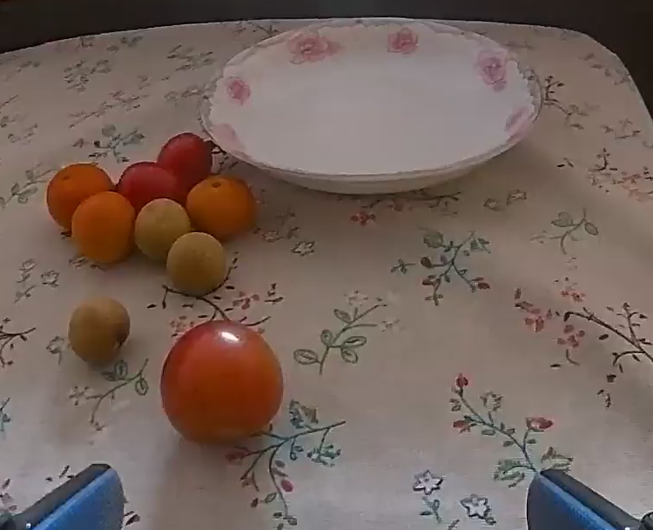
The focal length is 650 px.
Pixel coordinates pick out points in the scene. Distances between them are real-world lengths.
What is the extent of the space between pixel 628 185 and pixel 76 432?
293 mm

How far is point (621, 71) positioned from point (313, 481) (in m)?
0.358

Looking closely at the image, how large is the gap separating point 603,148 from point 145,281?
0.258 m

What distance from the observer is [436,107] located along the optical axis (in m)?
0.370

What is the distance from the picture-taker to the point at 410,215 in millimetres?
303

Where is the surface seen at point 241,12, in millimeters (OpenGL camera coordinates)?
(-67, 204, -492)

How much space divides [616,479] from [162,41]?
45.0cm

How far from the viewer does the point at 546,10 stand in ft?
1.501

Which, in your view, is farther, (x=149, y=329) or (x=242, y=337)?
(x=149, y=329)

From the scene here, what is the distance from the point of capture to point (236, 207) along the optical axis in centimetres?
30.0

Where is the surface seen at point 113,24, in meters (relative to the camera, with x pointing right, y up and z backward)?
(-0.179, 0.206, -0.504)

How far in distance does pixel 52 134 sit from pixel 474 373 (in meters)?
0.309

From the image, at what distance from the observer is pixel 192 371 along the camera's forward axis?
210 millimetres

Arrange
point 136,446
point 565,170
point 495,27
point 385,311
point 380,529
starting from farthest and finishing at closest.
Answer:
1. point 495,27
2. point 565,170
3. point 385,311
4. point 136,446
5. point 380,529

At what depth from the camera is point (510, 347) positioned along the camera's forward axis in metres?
0.247

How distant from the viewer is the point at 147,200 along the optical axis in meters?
0.306

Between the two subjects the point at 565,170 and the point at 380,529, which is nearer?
the point at 380,529

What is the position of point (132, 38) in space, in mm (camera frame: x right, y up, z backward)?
(-159, 190, -499)

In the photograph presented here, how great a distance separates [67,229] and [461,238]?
0.195 m

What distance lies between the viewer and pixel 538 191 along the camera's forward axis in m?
0.317

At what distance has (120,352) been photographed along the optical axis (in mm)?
261

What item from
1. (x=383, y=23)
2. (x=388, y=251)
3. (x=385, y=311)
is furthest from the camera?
(x=383, y=23)

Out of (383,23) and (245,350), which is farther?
(383,23)
